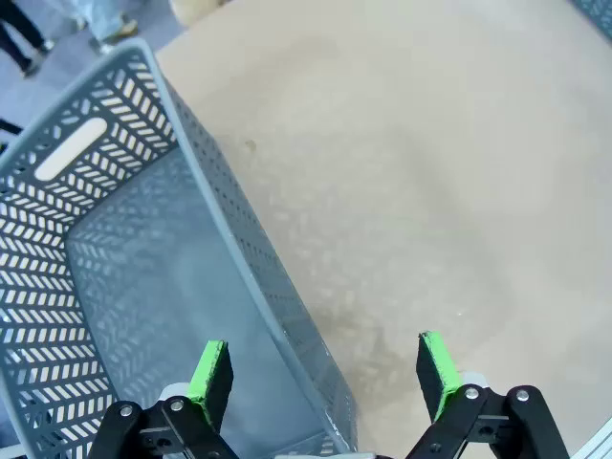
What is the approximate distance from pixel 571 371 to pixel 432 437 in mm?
245

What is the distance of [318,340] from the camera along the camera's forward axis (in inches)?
9.28

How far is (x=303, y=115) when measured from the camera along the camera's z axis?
29.3cm

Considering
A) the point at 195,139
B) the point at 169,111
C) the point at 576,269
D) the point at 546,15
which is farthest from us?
the point at 546,15

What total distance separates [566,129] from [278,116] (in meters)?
0.270

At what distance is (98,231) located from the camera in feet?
0.999

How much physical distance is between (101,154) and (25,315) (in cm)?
15.5

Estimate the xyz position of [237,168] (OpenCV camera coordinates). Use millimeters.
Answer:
(-59, -54, 295)

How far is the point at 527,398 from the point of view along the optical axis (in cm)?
7.8

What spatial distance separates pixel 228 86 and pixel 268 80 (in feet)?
0.135

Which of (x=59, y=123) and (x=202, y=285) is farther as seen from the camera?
(x=202, y=285)

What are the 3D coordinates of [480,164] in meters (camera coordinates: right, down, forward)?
(0.144, -0.054, 0.257)

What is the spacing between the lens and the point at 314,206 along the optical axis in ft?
0.907

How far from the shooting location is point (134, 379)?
0.888ft

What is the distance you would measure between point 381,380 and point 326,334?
5.5 centimetres

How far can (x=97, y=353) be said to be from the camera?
0.913 feet

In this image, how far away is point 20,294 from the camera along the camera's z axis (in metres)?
0.222

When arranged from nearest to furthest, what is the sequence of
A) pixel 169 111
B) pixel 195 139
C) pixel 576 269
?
pixel 169 111 < pixel 195 139 < pixel 576 269

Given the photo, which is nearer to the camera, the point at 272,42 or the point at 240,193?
the point at 240,193

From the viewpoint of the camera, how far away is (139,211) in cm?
29.8

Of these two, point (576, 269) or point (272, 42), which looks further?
point (272, 42)

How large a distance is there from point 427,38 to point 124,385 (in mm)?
439

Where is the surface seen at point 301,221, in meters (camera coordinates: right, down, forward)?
(-0.003, -0.007, 0.276)
